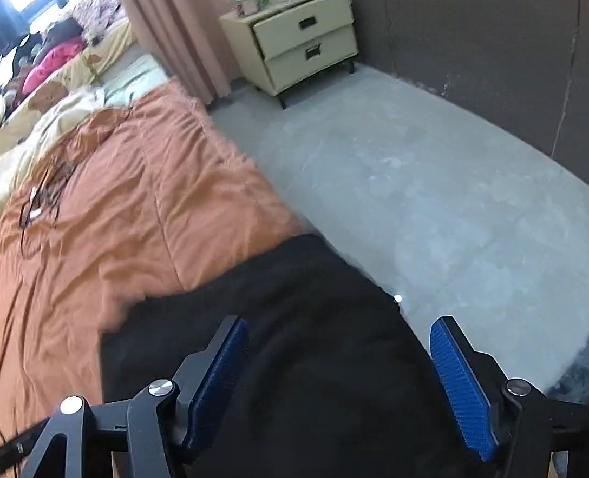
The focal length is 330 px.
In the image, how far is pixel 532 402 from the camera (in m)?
0.060

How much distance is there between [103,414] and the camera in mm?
71

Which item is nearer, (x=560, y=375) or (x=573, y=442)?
(x=573, y=442)

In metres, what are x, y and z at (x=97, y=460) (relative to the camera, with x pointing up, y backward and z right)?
(-0.052, -0.059, -0.050)

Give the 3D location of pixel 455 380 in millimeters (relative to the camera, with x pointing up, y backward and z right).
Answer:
(-41, -85, 45)

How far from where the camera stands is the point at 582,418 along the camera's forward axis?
2.11 inches

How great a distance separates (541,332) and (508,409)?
28.23 inches

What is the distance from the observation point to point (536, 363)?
0.545 m

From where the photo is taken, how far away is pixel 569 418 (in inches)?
2.18

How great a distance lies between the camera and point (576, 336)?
53.1cm

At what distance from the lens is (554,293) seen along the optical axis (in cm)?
61.3

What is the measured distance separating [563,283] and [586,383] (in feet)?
0.828

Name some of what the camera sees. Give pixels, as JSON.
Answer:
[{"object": "grey floor", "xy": [425, 196]}]

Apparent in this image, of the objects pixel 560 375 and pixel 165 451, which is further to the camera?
pixel 560 375

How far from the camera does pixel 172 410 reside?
2.84 inches

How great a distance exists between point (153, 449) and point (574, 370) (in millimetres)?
776
